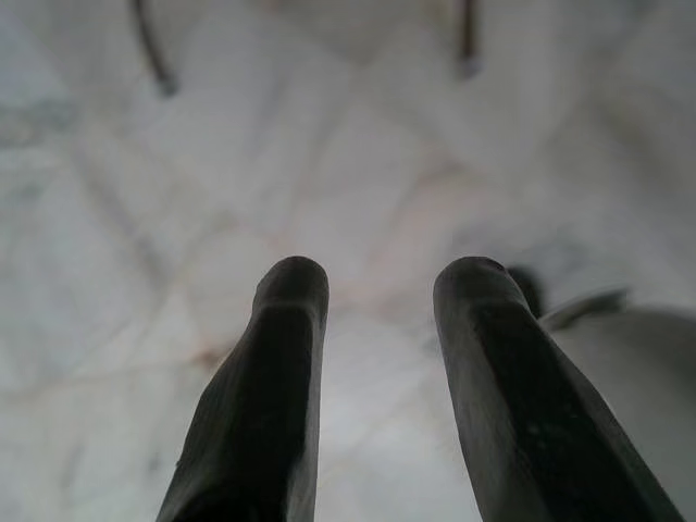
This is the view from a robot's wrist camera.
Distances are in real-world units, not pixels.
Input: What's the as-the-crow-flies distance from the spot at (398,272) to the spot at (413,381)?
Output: The distance separating the spot at (398,272) and the spot at (413,381) is roughly 0.149 m.
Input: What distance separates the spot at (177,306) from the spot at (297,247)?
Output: The 3D distance between the spot at (177,306) and the spot at (297,247) comes to 0.221 m.
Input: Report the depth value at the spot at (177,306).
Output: The distance from the camera to the spot at (177,306) is 0.703 m.
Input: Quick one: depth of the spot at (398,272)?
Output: The camera is separated from the spot at (398,272) by 0.618 m.
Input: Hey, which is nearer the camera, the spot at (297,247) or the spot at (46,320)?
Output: Between the spot at (297,247) and the spot at (46,320), the one more in the foreground is the spot at (297,247).
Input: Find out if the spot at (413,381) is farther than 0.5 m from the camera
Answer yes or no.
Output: Yes.
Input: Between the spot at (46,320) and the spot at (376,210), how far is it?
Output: The straight-line distance between the spot at (376,210) and the spot at (46,320) is 0.621 m.
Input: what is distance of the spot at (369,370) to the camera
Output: The camera is separated from the spot at (369,370) by 0.623 m.
